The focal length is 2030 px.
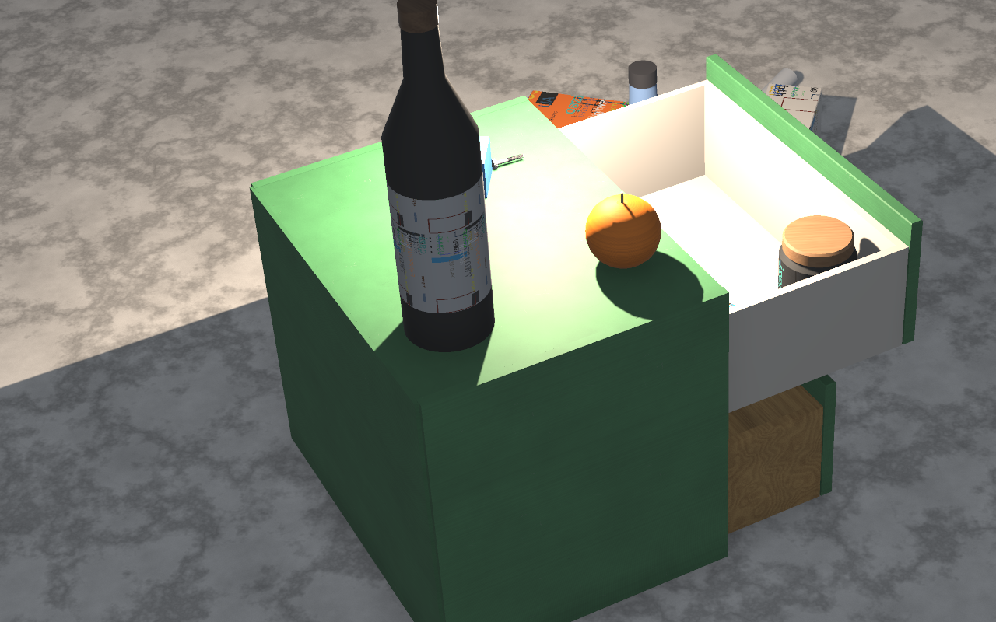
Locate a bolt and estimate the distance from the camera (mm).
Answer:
[505, 160], 1866 mm

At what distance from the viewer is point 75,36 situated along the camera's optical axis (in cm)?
274.8

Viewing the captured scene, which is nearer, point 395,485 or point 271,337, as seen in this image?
point 395,485

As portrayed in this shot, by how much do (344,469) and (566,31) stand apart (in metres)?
0.965

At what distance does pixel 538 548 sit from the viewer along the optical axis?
5.754ft

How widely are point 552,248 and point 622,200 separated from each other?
0.090 metres

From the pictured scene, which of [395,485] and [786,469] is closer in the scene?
[395,485]

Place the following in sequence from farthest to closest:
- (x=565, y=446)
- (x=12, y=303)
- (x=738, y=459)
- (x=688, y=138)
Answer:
(x=12, y=303), (x=688, y=138), (x=738, y=459), (x=565, y=446)

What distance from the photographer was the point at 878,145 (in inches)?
94.86

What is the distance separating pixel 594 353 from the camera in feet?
5.444

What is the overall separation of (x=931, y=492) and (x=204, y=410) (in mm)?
737

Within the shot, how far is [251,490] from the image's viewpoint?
1.994 m

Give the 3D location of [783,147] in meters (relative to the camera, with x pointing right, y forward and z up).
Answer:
(0.272, 1.932, 0.156)

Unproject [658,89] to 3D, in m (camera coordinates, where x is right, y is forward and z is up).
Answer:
(0.201, 2.541, 0.277)

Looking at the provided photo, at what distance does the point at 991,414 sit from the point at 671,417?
434mm

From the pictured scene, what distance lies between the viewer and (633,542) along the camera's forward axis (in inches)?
71.14

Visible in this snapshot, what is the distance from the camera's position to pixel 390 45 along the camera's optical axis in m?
2.674

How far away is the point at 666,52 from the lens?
261.3 cm
